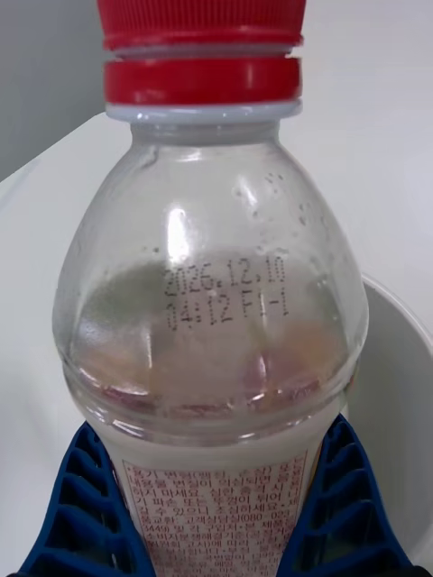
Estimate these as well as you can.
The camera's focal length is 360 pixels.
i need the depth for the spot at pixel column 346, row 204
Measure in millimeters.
509 millimeters.
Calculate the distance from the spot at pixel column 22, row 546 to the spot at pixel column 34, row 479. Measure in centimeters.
Around 7.0 centimeters.
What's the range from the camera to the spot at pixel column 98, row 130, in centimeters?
Estimated at 68.4 centimeters.
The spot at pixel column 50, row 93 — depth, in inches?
The depth is 29.3 inches.
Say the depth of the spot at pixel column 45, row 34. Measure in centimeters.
Roughly 70.1 centimeters from the viewpoint.
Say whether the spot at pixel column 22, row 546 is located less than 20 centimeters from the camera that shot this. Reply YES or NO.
NO.
